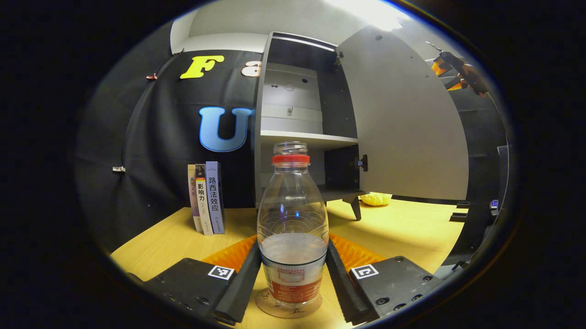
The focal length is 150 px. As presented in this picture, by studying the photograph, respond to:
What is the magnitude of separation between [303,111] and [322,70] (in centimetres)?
35.5

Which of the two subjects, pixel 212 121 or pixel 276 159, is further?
pixel 212 121

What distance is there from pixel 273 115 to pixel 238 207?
0.57 meters

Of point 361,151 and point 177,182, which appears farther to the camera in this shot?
point 177,182

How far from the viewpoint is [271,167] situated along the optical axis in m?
0.64

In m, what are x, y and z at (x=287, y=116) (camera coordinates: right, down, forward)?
(-0.018, -0.281, 0.677)

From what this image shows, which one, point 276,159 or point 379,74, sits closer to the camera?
point 276,159

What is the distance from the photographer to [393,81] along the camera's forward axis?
0.29 meters

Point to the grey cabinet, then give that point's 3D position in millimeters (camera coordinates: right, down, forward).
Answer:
(293, 114), at (9, -297, 687)

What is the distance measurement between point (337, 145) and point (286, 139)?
0.23m

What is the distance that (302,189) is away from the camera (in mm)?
104

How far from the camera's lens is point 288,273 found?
0.09 meters

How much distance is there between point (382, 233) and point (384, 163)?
0.815 ft

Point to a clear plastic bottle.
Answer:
(293, 214)

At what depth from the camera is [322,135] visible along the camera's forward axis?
0.41 metres

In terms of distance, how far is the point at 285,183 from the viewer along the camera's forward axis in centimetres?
10.5

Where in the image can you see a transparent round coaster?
(268, 308)

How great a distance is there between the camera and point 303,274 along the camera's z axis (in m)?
0.09

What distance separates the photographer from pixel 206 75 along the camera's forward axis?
0.67 m

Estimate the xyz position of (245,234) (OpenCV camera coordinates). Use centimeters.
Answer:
(-14.9, 25.1, 41.5)
